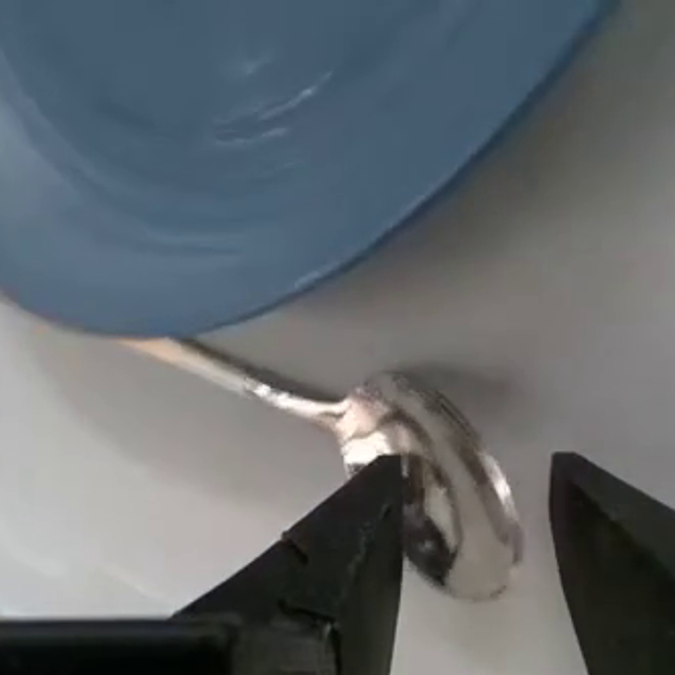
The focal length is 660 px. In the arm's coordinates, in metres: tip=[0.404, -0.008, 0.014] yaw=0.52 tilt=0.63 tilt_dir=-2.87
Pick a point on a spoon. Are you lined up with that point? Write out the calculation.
Spoon: pixel (393, 417)
Going straight down, the gripper lands at: (535, 446)
Gap right in the picture ~ -0.027 m
Gap up in the picture ~ 0.004 m
Picture right, in the arm's axes = (cos(yaw), sin(yaw)) = (cos(0.52), sin(0.52)) = (0.868, 0.497)
Picture up, in the arm's axes = (-sin(yaw), cos(yaw)) = (-0.497, 0.868)
Move = gap right * picture right + gap up * picture up = -0.027 * (0.868, 0.497) + 0.004 * (-0.497, 0.868) = (-0.025, -0.010) m
Goal = tip + move = (0.404, -0.008) + (-0.025, -0.010) = (0.379, -0.018) m
Length of the move = sqrt((-0.025)**2 + (-0.010)**2) = 0.027 m
Lined up (within 0.02 m)? 0.027 >= 0.02, so no
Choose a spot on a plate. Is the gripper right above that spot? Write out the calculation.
Plate: pixel (157, 159)
Going straight down, the gripper lands at: (535, 446)
Gap right in the picture ~ -0.090 m
Gap up in the picture ~ 0.055 m
Picture right, in the arm's axes = (cos(yaw), sin(yaw)) = (cos(0.52), sin(0.52)) = (0.868, 0.497)
Picture up, in the arm's axes = (-sin(yaw), cos(yaw)) = (-0.497, 0.868)
Move = gap right * picture right + gap up * picture up = -0.090 * (0.868, 0.497) + 0.055 * (-0.497, 0.868) = (-0.105, 0.003) m
Goal = tip + move = (0.404, -0.008) + (-0.105, 0.003) = (0.299, -0.005) m
Length of the move = sqrt((-0.105)**2 + 0.003**2) = 0.105 m
Lined up (within 0.02 m)? 0.105 >= 0.02, so no
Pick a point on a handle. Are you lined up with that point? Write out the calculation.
Handle: pixel (186, 354)
Going straight down, the gripper lands at: (535, 446)
Gap right in the picture ~ -0.092 m
Gap up in the picture ~ 0.008 m
Picture right, in the arm's axes = (cos(yaw), sin(yaw)) = (cos(0.52), sin(0.52)) = (0.868, 0.497)
Picture up, in the arm's axes = (-sin(yaw), cos(yaw)) = (-0.497, 0.868)
Move = gap right * picture right + gap up * picture up = -0.092 * (0.868, 0.497) + 0.008 * (-0.497, 0.868) = (-0.084, -0.039) m
Goal = tip + move = (0.404, -0.008) + (-0.084, -0.039) = (0.320, -0.047) m
Length of the move = sqrt((-0.084)**2 + (-0.039)**2) = 0.093 m
Lined up (within 0.02 m)? 0.093 >= 0.02, so no
